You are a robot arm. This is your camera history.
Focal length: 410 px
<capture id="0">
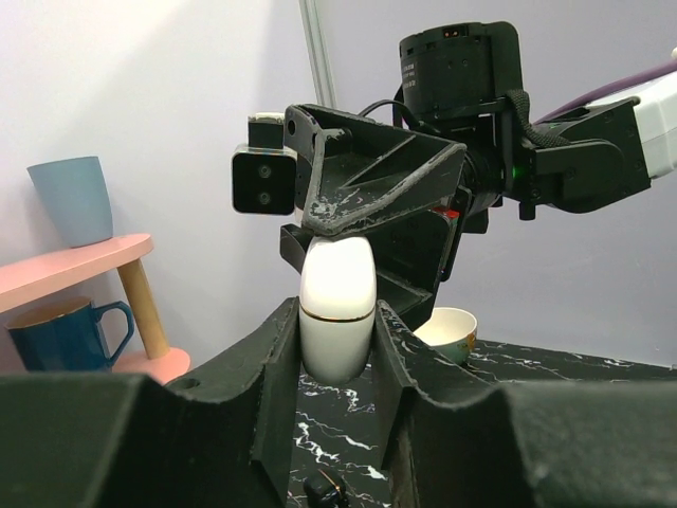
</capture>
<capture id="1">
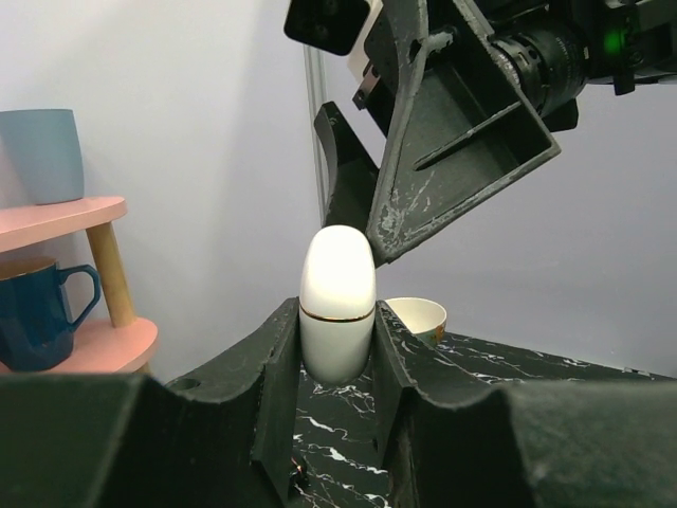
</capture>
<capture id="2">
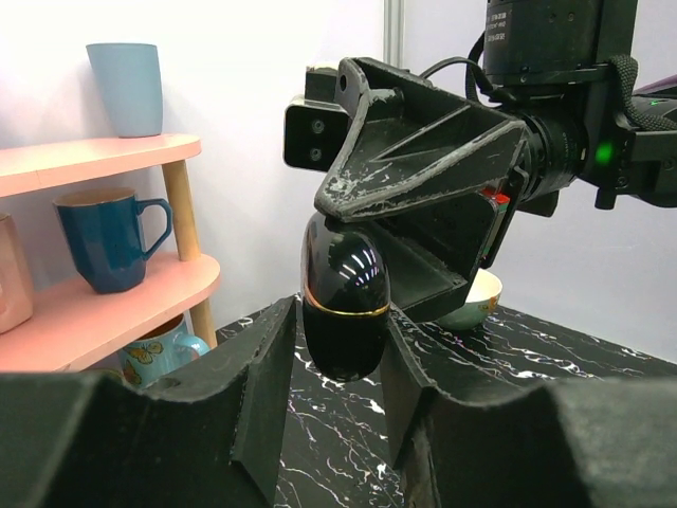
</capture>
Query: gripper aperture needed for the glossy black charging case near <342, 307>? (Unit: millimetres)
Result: 24
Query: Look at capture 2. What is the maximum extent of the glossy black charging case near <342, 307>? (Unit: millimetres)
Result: 43
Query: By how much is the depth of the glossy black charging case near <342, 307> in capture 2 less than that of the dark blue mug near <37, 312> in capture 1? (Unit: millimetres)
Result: 314
